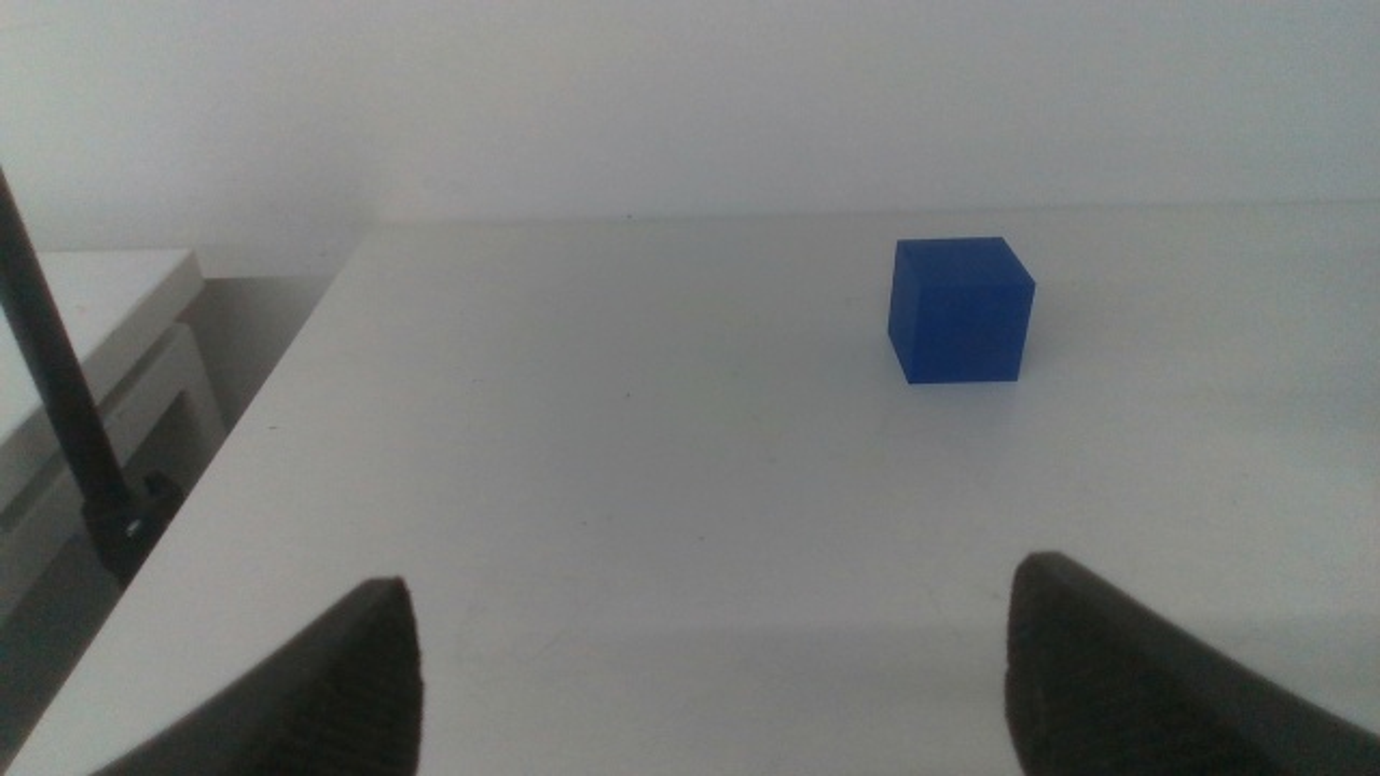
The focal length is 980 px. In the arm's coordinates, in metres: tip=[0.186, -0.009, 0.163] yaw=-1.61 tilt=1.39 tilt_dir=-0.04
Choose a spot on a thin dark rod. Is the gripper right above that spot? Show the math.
Thin dark rod: pixel (78, 421)
Where the gripper would land: below the image
Error right in the image ≈ -0.284 m
Error up in the image ≈ 0.290 m
Image right, in the arm's axes = (cos(yaw), sin(yaw)) = (cos(-1.61), sin(-1.61)) = (-0.039, -0.999)
Image up, in the arm's axes = (-sin(yaw), cos(yaw)) = (0.999, -0.039)
Move = error right × image right + error up × image up = -0.284 × (-0.039, -0.999) + 0.290 × (0.999, -0.039) = (0.301, 0.272) m
Target = tip + move = (0.186, -0.009) + (0.301, 0.272) = (0.487, 0.263) m
Length of the move = √(0.301² + 0.272²) = 0.406 m
Lined up (within 0.02 m)? 0.406 ≥ 0.02, so no
